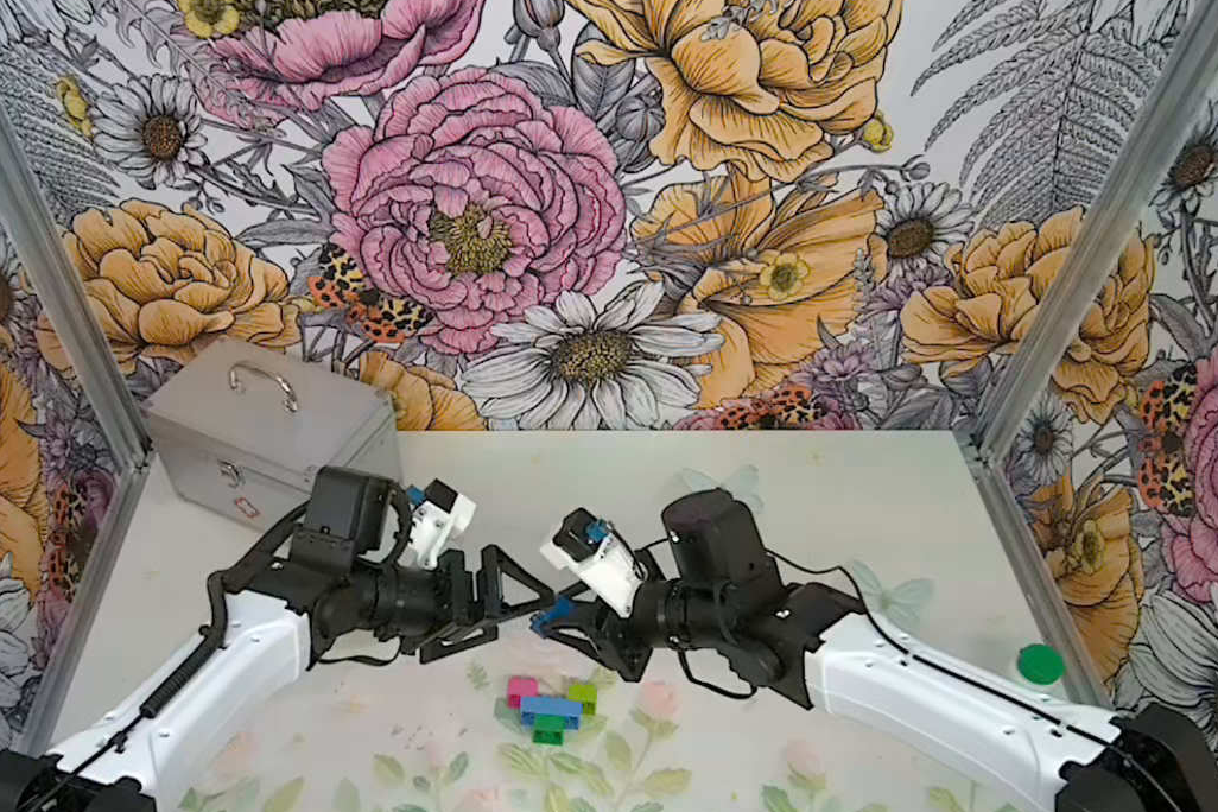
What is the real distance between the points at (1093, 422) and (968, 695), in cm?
71.3
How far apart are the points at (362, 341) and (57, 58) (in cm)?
42.9
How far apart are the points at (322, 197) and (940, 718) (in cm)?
81.9
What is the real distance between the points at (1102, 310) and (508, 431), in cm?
74.4
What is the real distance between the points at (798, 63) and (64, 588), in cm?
101.9
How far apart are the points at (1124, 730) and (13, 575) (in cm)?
102.5
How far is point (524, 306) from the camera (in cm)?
111.4
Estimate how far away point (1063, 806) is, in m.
0.46
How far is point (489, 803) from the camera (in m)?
0.91
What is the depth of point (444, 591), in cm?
73.9
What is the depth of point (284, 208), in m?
1.01
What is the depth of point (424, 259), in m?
1.06
